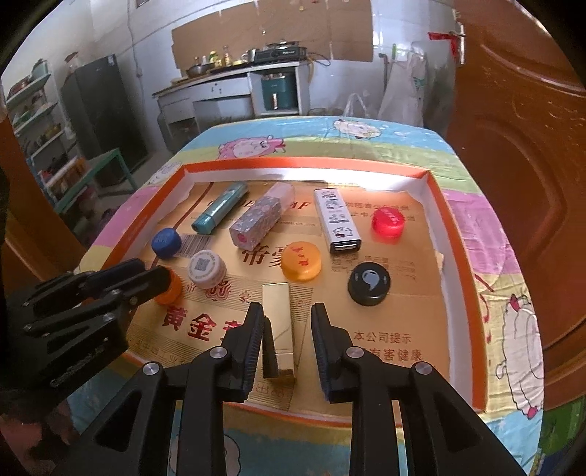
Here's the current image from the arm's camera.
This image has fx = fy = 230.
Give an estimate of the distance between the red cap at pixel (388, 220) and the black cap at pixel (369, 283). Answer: It comes to 6.7 centimetres.
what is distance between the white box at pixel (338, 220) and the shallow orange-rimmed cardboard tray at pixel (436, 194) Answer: Just about 10.6 centimetres.
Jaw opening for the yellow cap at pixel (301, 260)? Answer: Best guess: 2.9 centimetres.
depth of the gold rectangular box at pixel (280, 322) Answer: The gold rectangular box at pixel (280, 322) sits about 12.9 centimetres away.
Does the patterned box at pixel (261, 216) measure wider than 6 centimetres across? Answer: no
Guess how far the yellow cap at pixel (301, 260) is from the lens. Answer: Maybe 15.8 centimetres.
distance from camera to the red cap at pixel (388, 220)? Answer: The camera is 17.8 centimetres from the red cap at pixel (388, 220).
